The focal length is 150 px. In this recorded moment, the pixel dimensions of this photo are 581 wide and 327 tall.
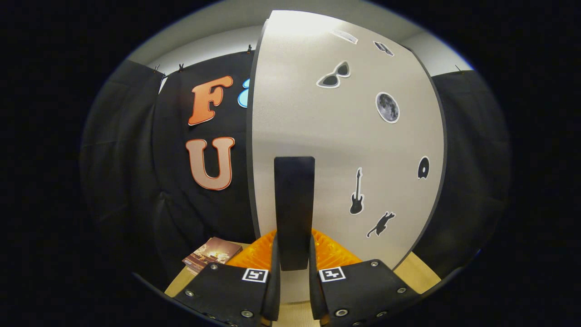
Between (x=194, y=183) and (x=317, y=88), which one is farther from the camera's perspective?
(x=194, y=183)

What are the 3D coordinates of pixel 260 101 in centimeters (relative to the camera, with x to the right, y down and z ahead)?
(-3.3, -7.6, 12.7)

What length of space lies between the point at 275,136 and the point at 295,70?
8.7cm

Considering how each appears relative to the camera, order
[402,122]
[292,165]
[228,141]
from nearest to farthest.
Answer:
[292,165], [402,122], [228,141]

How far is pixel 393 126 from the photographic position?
147 mm

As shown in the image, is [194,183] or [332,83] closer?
[332,83]

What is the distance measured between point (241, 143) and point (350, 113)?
1.804 ft

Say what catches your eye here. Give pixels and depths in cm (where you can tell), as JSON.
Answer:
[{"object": "pale grey shoe cabinet door", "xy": [336, 149], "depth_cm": 14.6}, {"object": "wooden floor", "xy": [420, 272]}, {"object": "black cloth wall", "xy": [136, 173]}, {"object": "tall black handle", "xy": [294, 204]}]

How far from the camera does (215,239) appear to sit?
0.281 meters

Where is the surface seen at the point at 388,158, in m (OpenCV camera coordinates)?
(0.114, -0.015, 0.155)

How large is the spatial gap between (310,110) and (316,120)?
0.013 meters

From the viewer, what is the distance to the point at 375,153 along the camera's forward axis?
0.498 feet

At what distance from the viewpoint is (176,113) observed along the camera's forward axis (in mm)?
616

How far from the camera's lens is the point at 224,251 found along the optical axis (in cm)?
24.3

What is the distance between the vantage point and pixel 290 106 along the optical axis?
0.133 m

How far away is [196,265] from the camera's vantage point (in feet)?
0.601

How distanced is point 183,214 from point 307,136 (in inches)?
35.69

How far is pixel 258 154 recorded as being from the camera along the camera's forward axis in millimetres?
134
